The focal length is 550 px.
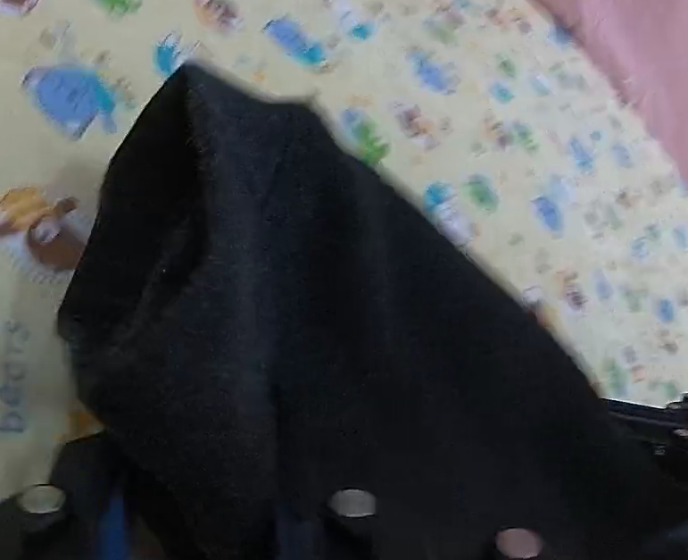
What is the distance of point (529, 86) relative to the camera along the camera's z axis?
44.7cm

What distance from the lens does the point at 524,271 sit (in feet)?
1.020

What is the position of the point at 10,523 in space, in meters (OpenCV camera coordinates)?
(-0.046, 0.037, 0.064)

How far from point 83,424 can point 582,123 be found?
0.519m

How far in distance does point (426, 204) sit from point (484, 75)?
0.184 m

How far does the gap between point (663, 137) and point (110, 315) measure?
0.752 meters

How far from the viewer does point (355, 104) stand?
0.896 ft

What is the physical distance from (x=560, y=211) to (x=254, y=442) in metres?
0.344

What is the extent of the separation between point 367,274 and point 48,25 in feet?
0.492

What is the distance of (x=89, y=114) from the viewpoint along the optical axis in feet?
0.543

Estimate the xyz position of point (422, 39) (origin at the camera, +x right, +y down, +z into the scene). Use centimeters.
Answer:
(6.2, -16.4, 35.9)

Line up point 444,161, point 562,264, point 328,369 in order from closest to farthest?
point 328,369, point 444,161, point 562,264

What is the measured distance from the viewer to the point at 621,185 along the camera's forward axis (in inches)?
19.88

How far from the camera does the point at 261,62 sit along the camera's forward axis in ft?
0.796

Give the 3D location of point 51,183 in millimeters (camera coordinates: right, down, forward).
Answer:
(-86, -29, 145)

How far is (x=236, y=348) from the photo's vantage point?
0.106 m

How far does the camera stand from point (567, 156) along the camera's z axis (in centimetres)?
44.1

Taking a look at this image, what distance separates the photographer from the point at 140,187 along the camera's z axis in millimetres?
128

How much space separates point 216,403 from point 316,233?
6.6 centimetres

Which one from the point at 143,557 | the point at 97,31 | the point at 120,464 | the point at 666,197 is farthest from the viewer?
the point at 666,197

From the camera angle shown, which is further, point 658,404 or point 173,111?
point 658,404

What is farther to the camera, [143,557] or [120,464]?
[143,557]

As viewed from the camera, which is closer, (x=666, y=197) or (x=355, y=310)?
(x=355, y=310)
